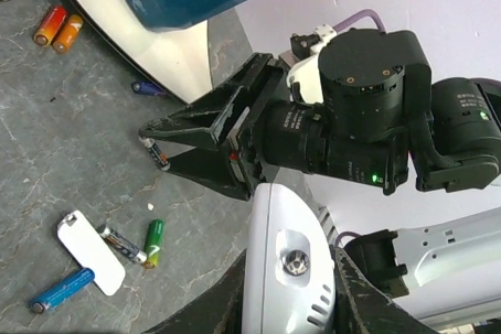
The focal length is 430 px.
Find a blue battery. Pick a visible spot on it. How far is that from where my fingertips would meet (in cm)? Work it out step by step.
Where the fingertips would meet: at (293, 257), depth ~ 14.9 cm
Blue battery: at (68, 287), depth ~ 25.7 cm
Ahead = object depth - fingertip depth = 25.7 - 14.9 = 10.8 cm
Right of the fingertips ~ -13.6 cm
Down from the fingertips ~ 3.3 cm
Total distance = sqrt(ahead**2 + right**2 + down**2) = sqrt(10.8**2 + (-13.6)**2 + 3.3**2) = 17.7 cm
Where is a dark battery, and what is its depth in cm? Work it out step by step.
Position in the image: (108, 233)
Opposite edges: (99, 227), (144, 261)
Apparent span = sqrt((144 - 99)**2 + (261 - 227)**2) = 56 px
Physical span ~ 4.2 cm
Distance = focal length * physical span / apparent span = 430 * 4.2 / 56 = 32.2 cm
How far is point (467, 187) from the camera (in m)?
0.33
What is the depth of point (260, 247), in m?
0.09
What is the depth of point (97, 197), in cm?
31.6
